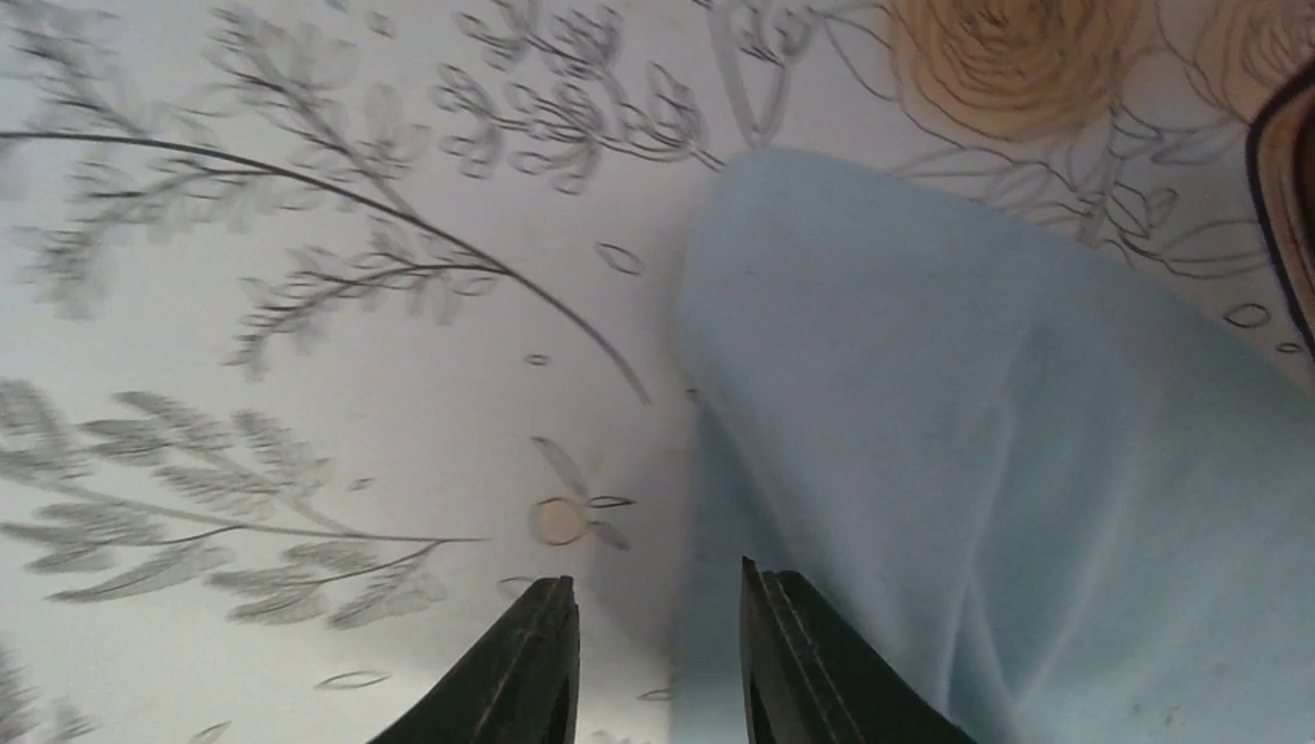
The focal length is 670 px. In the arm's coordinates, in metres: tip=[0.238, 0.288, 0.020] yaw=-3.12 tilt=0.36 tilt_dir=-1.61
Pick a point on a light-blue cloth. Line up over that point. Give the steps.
Light-blue cloth: pixel (1016, 450)
Where the gripper would land: (673, 584)
Gap right in the image ≈ 0.054 m
Gap up in the image ≈ 0.022 m
Image right, in the arm's axes = (cos(yaw), sin(yaw)) = (cos(-3.12), sin(-3.12)) = (-1.000, -0.022)
Image up, in the arm's axes = (-sin(yaw), cos(yaw)) = (0.022, -1.000)
Move = gap right * image right + gap up * image up = 0.054 * (-1.000, -0.022) + 0.022 * (0.022, -1.000) = (-0.054, -0.023) m
New position = tip + move = (0.238, 0.288) + (-0.054, -0.023) = (0.184, 0.265) m
Length of the move = sqrt((-0.054)^2 + (-0.023)^2) = 0.059 m
Lined up before moving (within 0.02 m)? 0.059 >= 0.02, so no
